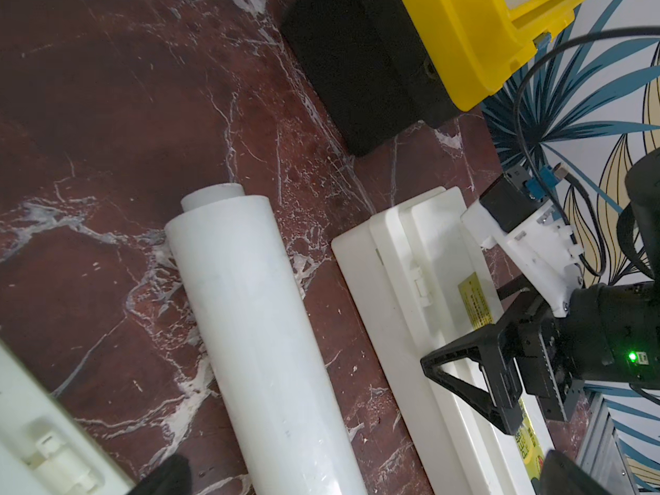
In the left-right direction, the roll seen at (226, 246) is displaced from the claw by 81mm left.
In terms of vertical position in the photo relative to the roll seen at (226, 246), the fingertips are further down.
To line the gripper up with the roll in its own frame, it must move 3mm up.
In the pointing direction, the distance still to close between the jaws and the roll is 129mm.
